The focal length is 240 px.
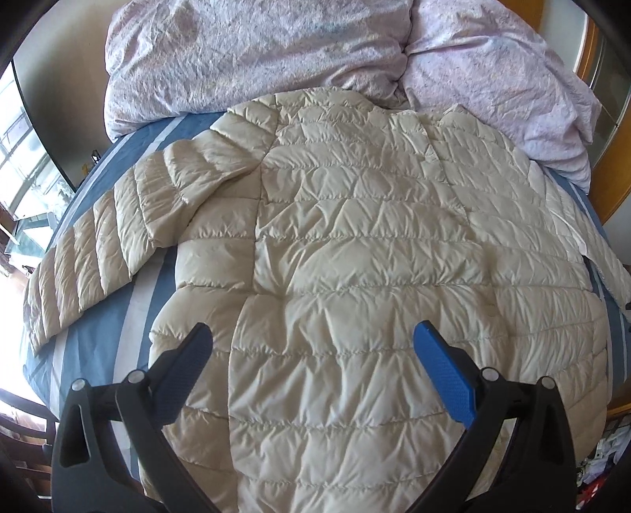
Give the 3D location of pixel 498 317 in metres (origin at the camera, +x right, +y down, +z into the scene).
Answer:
(0.145, 0.048, 0.146)

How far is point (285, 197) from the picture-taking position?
0.214m

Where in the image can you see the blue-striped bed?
[91, 316]

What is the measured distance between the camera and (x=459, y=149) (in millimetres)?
274

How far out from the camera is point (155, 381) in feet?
0.199

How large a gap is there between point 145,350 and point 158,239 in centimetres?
9.8

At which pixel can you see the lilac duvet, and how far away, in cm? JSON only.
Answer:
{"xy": [256, 55], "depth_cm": 28.4}

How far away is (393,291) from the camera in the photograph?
157mm

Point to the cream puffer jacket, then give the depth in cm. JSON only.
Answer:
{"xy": [355, 257], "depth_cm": 17.3}

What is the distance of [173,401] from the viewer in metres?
0.064

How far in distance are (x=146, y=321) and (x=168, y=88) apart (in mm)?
400

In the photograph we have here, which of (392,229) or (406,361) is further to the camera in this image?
(392,229)

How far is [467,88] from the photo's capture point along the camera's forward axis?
278 mm

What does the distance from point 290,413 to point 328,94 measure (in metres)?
0.371

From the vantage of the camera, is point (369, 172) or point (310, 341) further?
point (369, 172)

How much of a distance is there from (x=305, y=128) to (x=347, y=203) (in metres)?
0.132

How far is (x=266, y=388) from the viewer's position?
129 mm

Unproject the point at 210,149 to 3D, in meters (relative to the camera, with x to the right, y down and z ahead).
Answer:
(-0.122, -0.126, 0.246)

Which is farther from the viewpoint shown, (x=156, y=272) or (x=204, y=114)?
(x=204, y=114)

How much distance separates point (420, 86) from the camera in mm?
309
